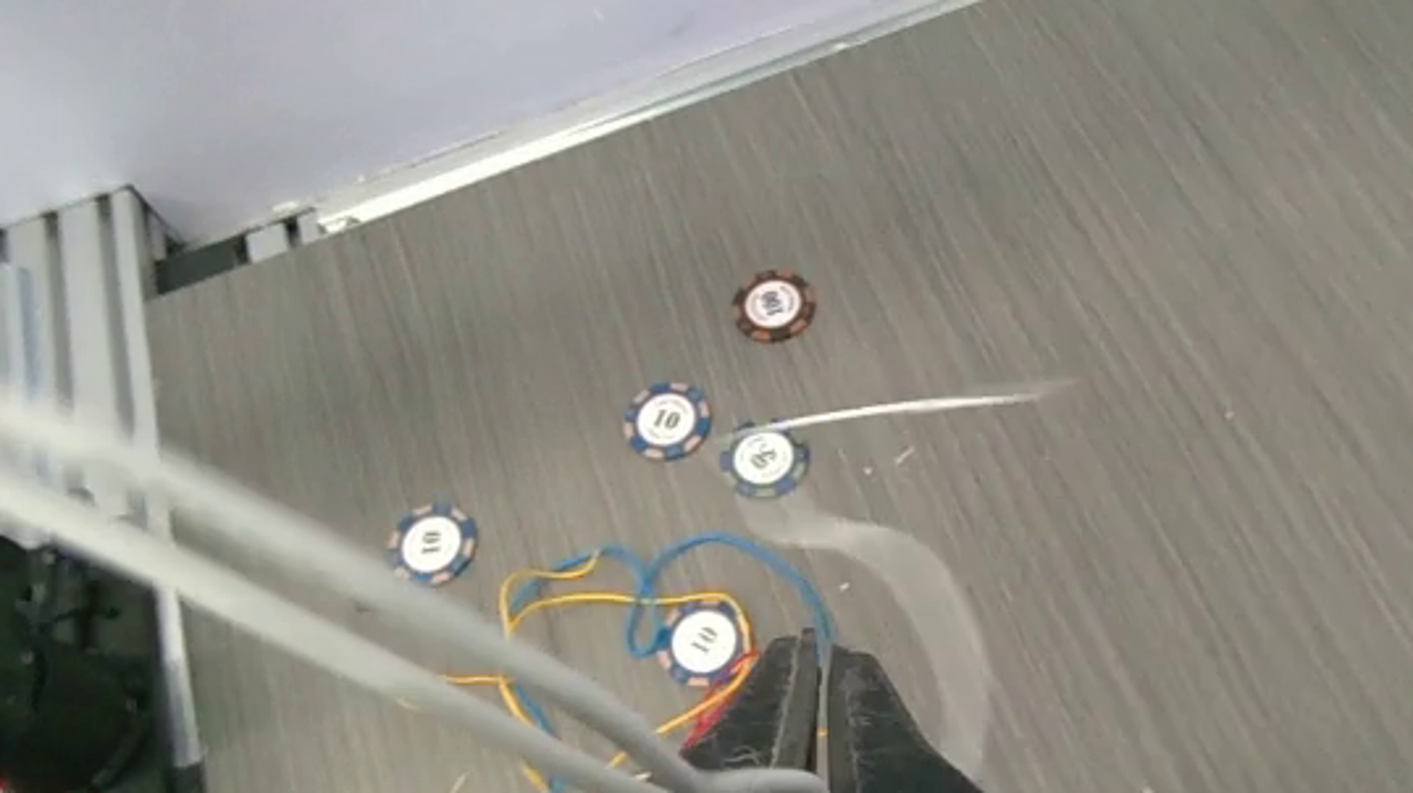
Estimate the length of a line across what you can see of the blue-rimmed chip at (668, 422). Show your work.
True span ≈ 4.1 cm
Endpoints: (623, 422), (710, 422)
Span in the image = 710 - 623 = 87 px
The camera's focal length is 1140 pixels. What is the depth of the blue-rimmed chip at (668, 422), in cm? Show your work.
Distance = focal length × true span / span in the image = 1140 × 4.1 / 87 = 53.7 cm
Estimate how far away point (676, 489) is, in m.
0.517
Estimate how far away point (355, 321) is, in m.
0.574
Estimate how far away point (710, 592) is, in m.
0.495
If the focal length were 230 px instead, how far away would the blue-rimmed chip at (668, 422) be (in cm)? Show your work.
Distance = focal length × true span / span in the image = 230 × 4.1 / 87 = 10.8 cm
